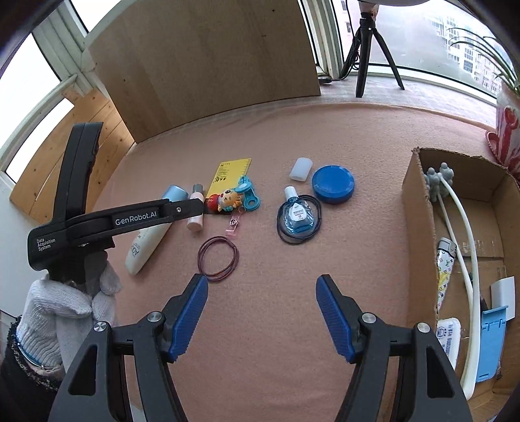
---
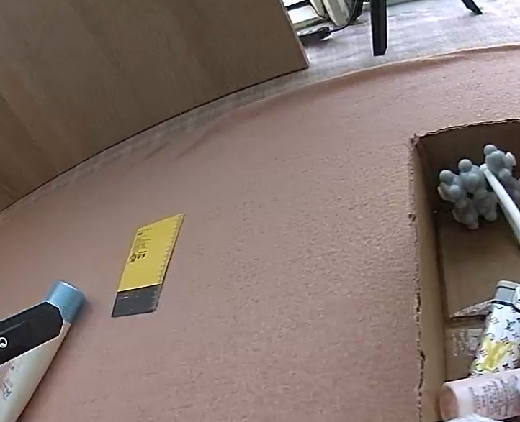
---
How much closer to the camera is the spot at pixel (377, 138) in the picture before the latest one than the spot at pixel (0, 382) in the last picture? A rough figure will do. 134 mm.
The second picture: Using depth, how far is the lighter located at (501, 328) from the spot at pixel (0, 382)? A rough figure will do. 435 mm.
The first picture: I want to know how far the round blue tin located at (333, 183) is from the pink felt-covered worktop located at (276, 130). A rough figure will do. 156 mm.
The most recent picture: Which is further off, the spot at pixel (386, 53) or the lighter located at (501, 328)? The spot at pixel (386, 53).
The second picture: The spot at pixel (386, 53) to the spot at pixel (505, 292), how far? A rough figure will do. 319 mm.
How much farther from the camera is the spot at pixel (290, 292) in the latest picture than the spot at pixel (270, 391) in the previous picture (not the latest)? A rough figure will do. 142 mm.
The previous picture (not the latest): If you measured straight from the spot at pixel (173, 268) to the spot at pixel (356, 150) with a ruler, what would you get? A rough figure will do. 284 mm.
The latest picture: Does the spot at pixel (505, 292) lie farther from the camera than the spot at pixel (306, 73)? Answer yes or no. No.
